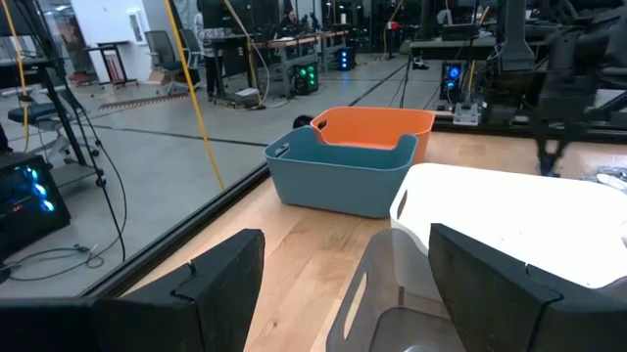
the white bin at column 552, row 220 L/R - right
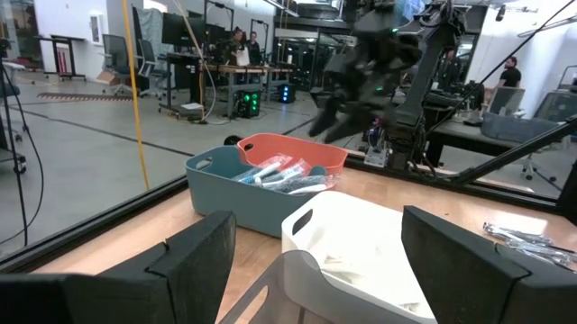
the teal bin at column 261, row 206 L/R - left
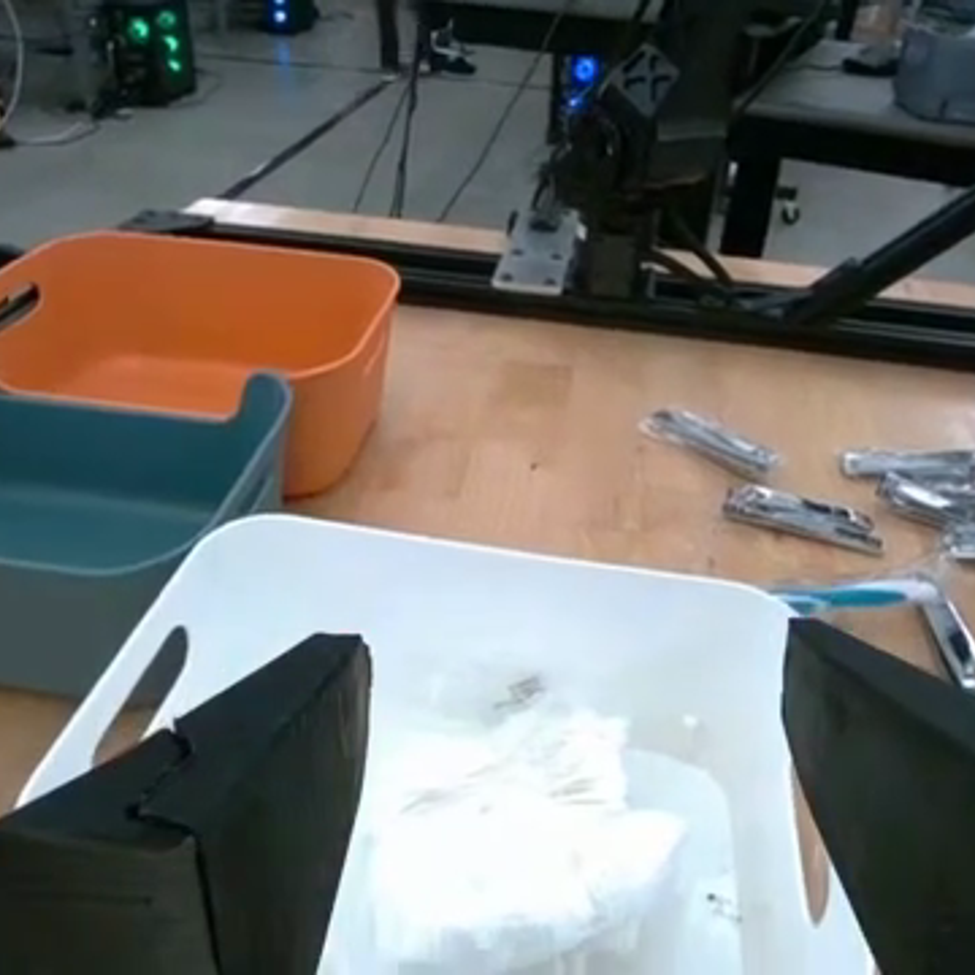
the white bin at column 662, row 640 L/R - right
